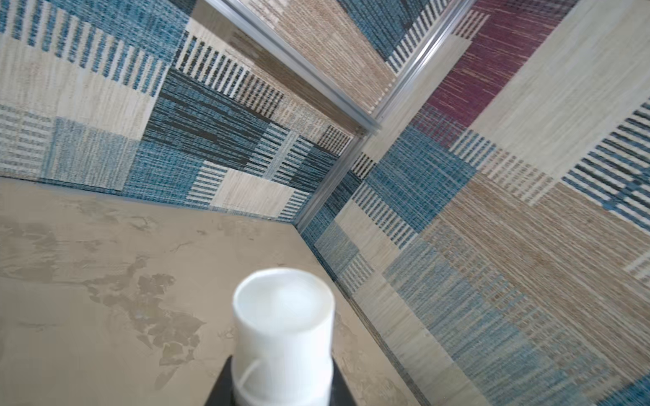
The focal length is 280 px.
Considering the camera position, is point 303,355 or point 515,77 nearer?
point 303,355

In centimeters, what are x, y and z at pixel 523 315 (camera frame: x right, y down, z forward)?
(39.1, 21.4, 63.2)

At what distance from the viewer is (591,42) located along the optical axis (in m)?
0.638

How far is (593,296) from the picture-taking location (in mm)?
585

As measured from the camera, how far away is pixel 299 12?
21.43 inches

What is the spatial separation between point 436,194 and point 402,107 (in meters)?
0.253

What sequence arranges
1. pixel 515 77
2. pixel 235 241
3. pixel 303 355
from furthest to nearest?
1. pixel 515 77
2. pixel 235 241
3. pixel 303 355

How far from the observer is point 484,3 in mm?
758

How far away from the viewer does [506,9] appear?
73.0cm

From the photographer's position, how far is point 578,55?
64.5 centimetres

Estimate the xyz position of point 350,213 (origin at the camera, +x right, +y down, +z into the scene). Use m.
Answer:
(0.071, 0.029, 0.887)

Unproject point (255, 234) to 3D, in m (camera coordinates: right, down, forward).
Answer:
(-0.187, 0.077, 0.721)

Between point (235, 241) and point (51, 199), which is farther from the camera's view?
point (235, 241)

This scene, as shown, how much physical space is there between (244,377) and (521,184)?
739 mm

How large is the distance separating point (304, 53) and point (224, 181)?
32.8cm

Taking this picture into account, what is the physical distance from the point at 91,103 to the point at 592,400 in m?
0.979

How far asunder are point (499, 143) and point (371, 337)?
513mm

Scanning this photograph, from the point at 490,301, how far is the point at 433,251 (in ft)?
0.479

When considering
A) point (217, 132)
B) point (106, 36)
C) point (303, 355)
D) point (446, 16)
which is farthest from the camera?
point (446, 16)

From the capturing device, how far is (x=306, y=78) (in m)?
0.581

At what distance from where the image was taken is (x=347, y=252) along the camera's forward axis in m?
0.878

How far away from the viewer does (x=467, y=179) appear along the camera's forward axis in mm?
724

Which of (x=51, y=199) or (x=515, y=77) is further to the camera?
(x=515, y=77)
